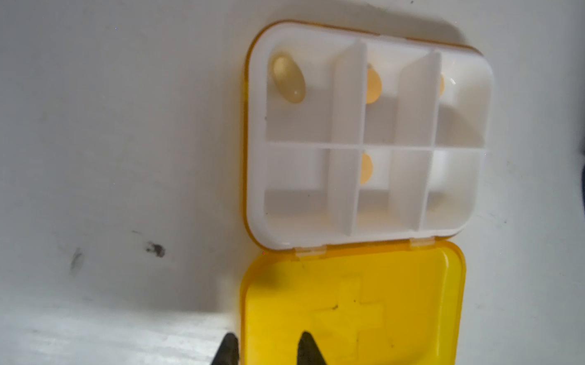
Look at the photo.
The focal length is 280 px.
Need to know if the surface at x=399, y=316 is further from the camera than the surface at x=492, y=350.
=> No
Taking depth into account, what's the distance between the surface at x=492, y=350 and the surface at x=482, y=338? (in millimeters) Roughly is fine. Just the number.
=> 12
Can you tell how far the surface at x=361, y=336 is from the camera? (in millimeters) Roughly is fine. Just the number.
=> 127
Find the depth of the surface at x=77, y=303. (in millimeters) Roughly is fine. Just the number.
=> 85
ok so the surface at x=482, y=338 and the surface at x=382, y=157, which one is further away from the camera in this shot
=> surface at x=482, y=338
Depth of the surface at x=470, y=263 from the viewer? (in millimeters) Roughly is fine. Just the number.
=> 144
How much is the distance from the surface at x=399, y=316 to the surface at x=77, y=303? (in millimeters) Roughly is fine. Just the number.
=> 129
